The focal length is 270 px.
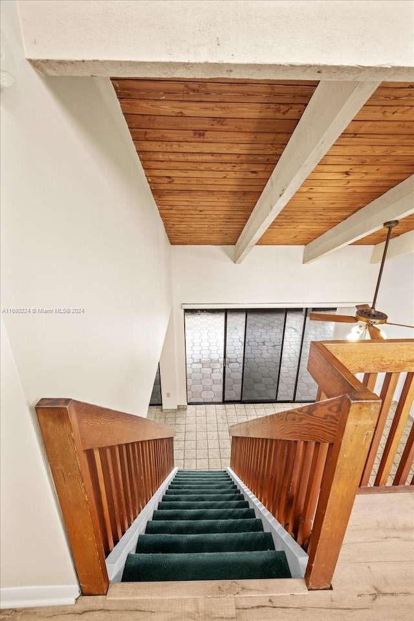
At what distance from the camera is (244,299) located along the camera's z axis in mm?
4805

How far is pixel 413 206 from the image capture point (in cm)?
244

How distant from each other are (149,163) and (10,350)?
6.51ft

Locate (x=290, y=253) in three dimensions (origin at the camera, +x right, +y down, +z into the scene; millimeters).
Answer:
(1448, -997, 4648)

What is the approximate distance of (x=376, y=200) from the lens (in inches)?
114

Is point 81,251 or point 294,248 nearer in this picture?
point 81,251

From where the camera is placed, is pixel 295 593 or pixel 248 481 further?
pixel 248 481

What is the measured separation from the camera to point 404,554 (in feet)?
3.46

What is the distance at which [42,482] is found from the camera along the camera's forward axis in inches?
27.6

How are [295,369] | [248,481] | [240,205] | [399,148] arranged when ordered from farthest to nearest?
[295,369], [240,205], [248,481], [399,148]

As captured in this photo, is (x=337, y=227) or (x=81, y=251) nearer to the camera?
(x=81, y=251)

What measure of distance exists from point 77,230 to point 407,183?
2908 millimetres

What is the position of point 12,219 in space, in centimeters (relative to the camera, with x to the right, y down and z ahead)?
(-46, -22, 64)

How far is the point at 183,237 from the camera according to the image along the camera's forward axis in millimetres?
4113

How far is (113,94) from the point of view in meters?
1.44

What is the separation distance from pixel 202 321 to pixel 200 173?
7.44 metres

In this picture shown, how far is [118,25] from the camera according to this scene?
0.68m

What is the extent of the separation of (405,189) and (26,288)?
124 inches

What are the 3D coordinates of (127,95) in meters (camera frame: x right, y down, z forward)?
(-0.45, -1.20, 1.49)

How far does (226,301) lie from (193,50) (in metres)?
4.17

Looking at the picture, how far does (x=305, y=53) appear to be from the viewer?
72cm

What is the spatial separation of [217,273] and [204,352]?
3.34m

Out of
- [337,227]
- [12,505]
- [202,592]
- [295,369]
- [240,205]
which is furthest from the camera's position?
[295,369]
